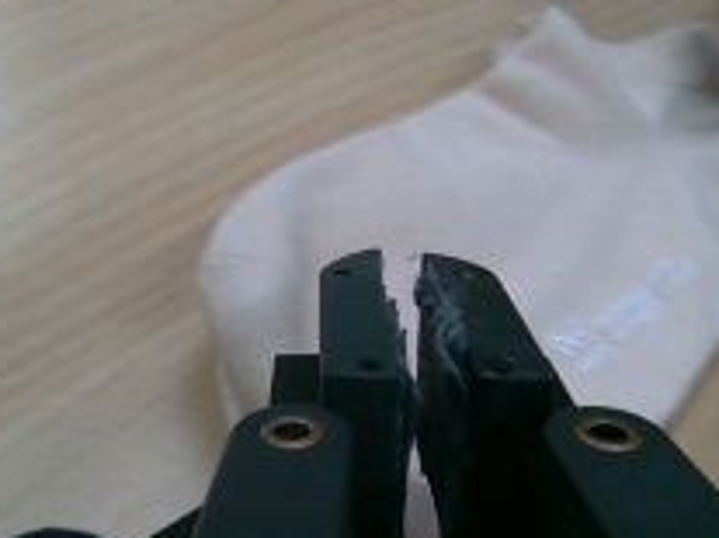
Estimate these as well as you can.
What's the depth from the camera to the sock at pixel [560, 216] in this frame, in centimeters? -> 18.0 centimeters
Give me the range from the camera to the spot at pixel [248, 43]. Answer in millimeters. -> 205 millimeters
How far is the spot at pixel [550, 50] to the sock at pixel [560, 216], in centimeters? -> 5.6 centimeters
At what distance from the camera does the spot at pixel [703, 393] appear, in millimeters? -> 160 millimeters
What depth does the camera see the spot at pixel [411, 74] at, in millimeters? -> 211 millimeters
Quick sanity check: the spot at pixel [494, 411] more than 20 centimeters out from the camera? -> no
